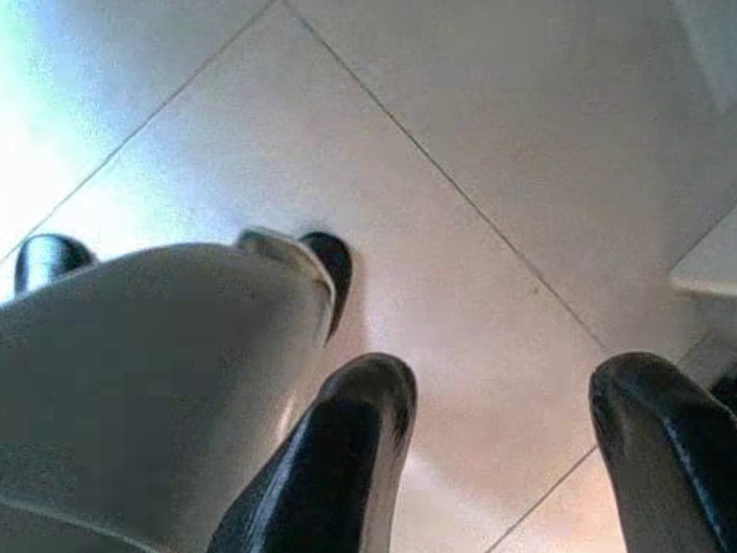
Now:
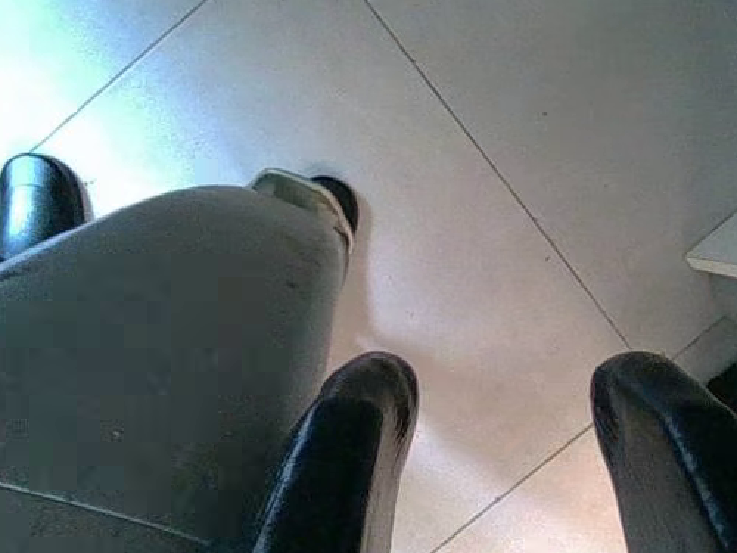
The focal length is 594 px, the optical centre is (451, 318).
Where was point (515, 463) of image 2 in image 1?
[522, 493]
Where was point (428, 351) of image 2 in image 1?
[426, 387]
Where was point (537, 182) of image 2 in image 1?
[518, 219]
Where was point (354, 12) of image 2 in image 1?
[334, 76]
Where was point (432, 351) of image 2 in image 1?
[432, 389]
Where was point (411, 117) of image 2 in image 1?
[395, 168]
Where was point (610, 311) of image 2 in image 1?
[601, 336]
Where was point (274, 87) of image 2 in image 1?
[263, 151]
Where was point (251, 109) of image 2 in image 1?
[242, 173]
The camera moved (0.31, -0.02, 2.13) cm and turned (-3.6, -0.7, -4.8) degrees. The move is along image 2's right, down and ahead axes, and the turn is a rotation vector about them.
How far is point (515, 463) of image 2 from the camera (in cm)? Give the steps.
In image 1: (522, 493)
Lens distortion: small
With the camera's turn undone = (522, 493) rotated by (3.6, 0.7, 4.8) degrees = (515, 459)
Shift in y = 459 - 463 = -4 px, too small to triangulate
Depth ≈ 66.1 cm
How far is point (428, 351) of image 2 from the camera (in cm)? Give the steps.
In image 1: (426, 387)
Lens distortion: small
With the camera's turn undone = (426, 387) rotated by (3.6, 0.7, 4.8) degrees = (429, 347)
Shift in y = 347 - 351 = -4 px, too small to triangulate
Depth ≈ 63.1 cm
